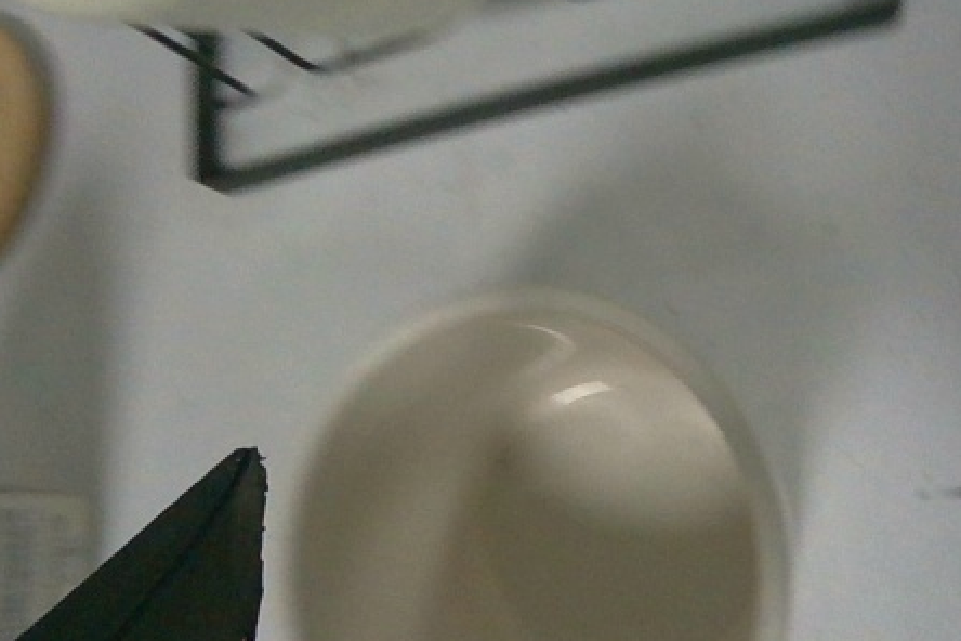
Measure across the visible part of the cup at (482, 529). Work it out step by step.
Actual span ≈ 8.7 cm
Edge pixels: (291, 529), (780, 529)
Span in pixels = 780 − 291 = 489 px
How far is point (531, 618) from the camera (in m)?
0.224
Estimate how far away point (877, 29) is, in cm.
23.4
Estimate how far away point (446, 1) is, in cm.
19.3
